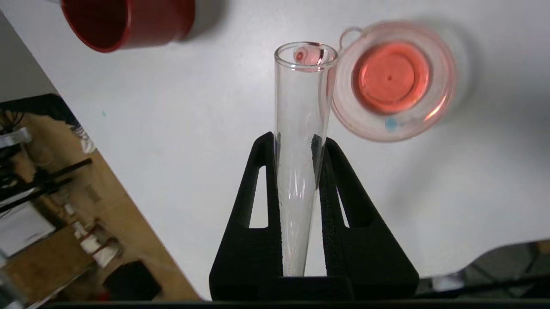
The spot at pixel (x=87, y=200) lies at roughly 2.062 m from the camera.
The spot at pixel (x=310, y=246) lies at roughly 0.341 m from the camera.
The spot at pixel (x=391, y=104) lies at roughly 0.247 m from the camera.
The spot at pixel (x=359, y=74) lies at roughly 0.247 m from the camera.
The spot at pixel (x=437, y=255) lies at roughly 0.281 m from the camera.
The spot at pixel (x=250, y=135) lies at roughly 0.319 m from the camera.
